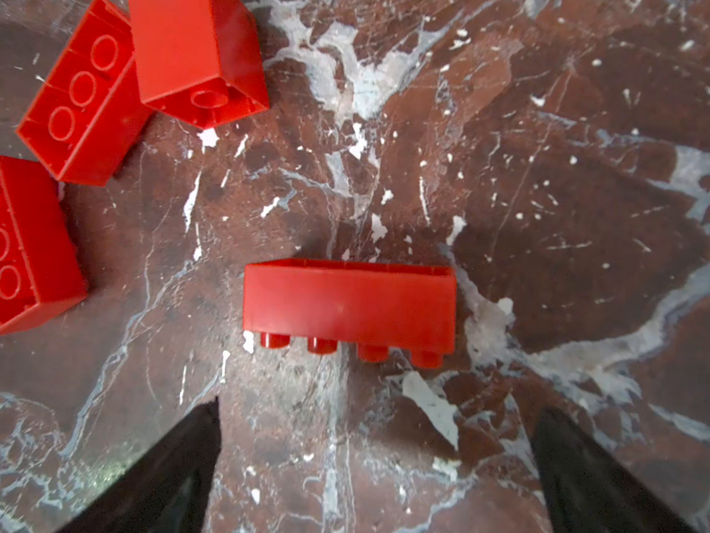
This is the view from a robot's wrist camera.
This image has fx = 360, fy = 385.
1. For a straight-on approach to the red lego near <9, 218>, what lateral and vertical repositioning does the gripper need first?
Left 15.3 cm, up 1.8 cm
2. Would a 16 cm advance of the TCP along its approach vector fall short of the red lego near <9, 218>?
No
